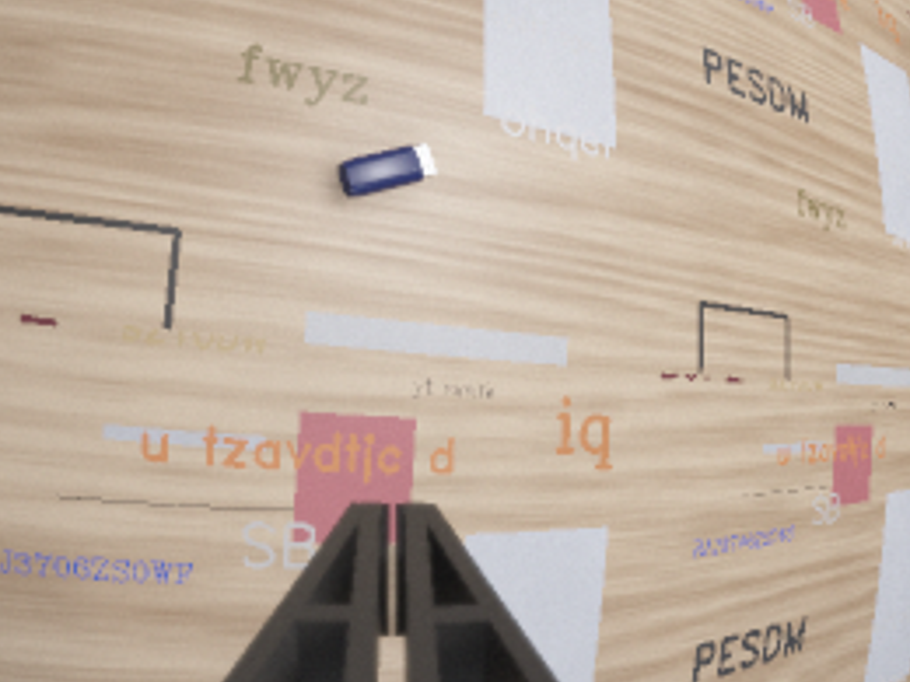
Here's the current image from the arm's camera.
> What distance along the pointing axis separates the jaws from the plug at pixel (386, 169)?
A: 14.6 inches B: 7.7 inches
B: 7.7 inches
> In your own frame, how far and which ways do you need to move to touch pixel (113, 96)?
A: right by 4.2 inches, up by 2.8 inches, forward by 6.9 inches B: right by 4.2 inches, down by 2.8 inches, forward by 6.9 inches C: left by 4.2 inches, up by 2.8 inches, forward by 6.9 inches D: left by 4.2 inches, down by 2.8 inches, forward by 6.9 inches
C: left by 4.2 inches, up by 2.8 inches, forward by 6.9 inches
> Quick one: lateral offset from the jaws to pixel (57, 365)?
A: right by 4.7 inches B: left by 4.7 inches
B: left by 4.7 inches
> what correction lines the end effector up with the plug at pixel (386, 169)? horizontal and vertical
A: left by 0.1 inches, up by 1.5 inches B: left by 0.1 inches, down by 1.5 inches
A: left by 0.1 inches, up by 1.5 inches
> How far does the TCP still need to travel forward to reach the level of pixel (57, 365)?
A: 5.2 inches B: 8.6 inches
A: 5.2 inches
